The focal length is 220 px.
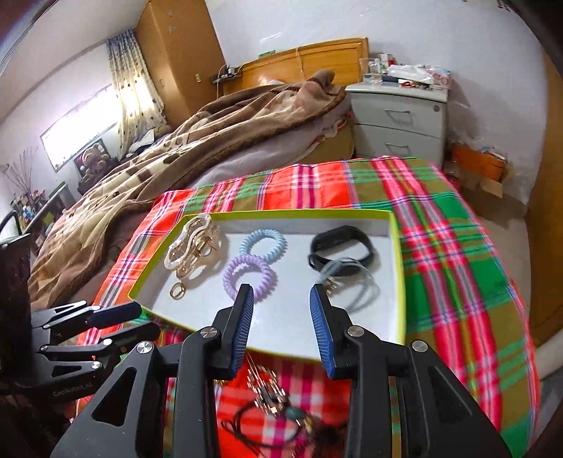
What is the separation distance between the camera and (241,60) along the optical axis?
4.764 feet

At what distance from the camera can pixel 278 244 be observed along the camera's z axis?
0.788ft

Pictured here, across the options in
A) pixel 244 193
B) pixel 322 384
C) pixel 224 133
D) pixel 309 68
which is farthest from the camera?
pixel 309 68

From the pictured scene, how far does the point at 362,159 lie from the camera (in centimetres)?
34.8

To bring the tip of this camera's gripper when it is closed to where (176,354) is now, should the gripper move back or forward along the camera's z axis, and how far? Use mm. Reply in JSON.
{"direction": "back", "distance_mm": 61}

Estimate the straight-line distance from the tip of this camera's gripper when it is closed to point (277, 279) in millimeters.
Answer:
87

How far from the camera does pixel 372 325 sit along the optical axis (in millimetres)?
156

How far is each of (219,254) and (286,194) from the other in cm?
12.9

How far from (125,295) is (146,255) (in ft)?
0.26

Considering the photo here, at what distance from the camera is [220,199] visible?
358 millimetres

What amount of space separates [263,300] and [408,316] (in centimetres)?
13.5

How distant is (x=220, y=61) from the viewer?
154.6 cm

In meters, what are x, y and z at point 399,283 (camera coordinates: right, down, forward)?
(0.093, 0.037, 0.148)

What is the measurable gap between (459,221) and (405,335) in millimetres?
165

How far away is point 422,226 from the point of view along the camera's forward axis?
0.705 ft

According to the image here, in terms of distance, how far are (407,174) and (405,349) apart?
1.006ft

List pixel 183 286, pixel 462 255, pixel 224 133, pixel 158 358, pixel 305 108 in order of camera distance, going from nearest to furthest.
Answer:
pixel 158 358
pixel 462 255
pixel 183 286
pixel 224 133
pixel 305 108

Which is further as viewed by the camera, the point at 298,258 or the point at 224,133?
the point at 224,133

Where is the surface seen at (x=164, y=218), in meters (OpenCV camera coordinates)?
(-0.214, -0.033, 0.360)

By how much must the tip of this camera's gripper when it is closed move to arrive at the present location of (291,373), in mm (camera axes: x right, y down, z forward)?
(8, 72, 18)

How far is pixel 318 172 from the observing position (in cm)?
33.7

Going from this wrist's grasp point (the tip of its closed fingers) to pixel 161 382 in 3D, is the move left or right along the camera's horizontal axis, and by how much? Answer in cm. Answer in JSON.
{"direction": "left", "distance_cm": 4.6}

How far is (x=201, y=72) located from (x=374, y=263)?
2.19 m

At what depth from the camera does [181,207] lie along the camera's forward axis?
37.5cm

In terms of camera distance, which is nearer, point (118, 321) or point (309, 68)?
point (118, 321)

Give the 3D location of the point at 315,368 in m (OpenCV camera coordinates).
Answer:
(0.028, 0.104, 0.146)

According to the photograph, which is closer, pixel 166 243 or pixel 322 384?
pixel 322 384
